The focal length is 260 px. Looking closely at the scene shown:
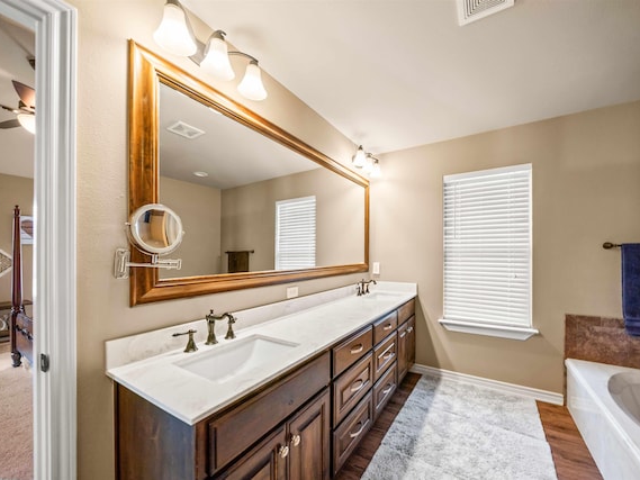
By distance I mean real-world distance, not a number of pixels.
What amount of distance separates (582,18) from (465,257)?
181 centimetres

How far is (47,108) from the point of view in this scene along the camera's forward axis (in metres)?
0.90

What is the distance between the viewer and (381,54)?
5.10 feet

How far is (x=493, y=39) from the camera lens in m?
1.42

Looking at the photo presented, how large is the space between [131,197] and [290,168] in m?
1.14

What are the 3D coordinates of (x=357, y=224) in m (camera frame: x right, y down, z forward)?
(0.41, -0.17, 2.87)

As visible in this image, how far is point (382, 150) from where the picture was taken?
2.94 m

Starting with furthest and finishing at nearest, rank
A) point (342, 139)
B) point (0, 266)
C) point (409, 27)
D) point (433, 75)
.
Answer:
point (0, 266) > point (342, 139) > point (433, 75) > point (409, 27)

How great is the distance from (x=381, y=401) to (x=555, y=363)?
5.06 ft

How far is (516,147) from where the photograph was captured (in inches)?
91.8

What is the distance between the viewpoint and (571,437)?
1.75 metres

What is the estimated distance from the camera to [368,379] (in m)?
1.73

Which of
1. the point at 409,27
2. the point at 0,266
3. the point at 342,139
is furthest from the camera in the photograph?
the point at 0,266

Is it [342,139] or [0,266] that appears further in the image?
[0,266]

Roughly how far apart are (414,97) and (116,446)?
8.45ft

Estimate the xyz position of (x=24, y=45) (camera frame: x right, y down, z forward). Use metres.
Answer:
(-1.61, -1.06, 1.47)

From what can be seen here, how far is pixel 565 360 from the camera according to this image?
2115 millimetres

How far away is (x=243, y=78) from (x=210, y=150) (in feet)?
1.46

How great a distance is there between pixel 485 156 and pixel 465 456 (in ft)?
7.88

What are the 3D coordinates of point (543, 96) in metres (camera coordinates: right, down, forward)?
(1.66, -1.07, 1.91)

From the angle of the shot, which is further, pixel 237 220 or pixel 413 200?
pixel 413 200

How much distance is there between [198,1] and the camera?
1259mm

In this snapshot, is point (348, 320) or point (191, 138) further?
point (348, 320)
